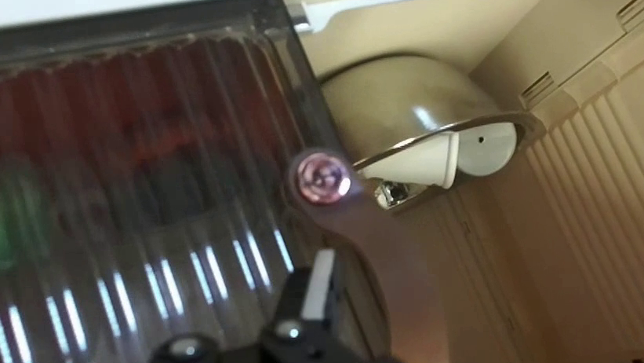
the spot at (92, 137) camera depth - 0.17 m
closer to viewer the companion door at (68, 158) vs the metal bowl at (404, 94) - the companion door
measured depth of the spot at (134, 356) - 0.15 m
the spot at (498, 271) distance to camera - 0.49 m
the companion door at (68, 158) ↔ the metal bowl at (404, 94) distance - 0.22 m
measured depth of the spot at (602, 1) - 0.33 m
the spot at (519, 232) distance from lens - 0.47 m
